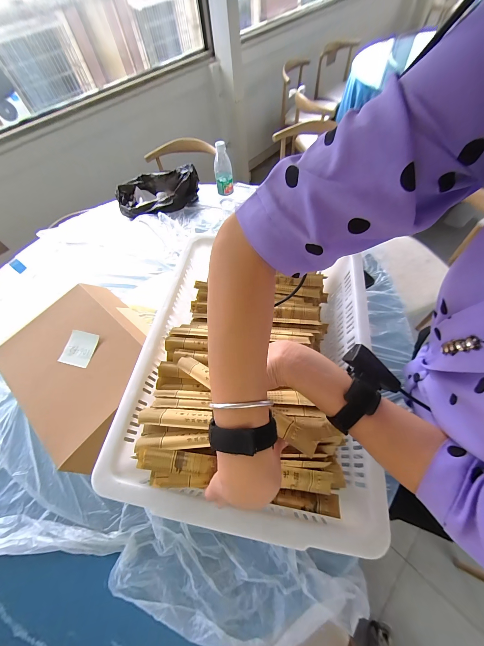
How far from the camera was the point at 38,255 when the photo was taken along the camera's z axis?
3.121 feet

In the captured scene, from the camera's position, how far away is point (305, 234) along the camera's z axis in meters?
0.203

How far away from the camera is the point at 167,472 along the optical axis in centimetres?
32.1

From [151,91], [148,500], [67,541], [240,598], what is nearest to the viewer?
[148,500]

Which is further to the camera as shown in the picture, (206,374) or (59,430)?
(59,430)

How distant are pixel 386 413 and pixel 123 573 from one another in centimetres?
52.5

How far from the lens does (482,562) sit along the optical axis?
22.9 centimetres

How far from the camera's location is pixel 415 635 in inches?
35.07

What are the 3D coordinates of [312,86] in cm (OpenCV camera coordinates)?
(60.7, -203.0, 209.1)

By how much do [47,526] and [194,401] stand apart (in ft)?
1.414

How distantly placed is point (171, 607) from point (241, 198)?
116.1cm

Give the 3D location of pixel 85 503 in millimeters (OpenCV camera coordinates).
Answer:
(-312, 359, 485)

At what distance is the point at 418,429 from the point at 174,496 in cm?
32.0

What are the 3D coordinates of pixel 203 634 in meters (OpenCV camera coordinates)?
(-0.062, 0.496, 0.388)

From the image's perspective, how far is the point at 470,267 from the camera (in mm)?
198

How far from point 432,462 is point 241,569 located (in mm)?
393

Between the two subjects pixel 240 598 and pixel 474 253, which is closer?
pixel 474 253

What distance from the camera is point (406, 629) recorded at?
0.899 m

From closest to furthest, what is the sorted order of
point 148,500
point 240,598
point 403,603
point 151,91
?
1. point 148,500
2. point 240,598
3. point 403,603
4. point 151,91

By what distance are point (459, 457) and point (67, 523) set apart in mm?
665

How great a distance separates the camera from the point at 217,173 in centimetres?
90.1

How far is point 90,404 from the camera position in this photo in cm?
48.7
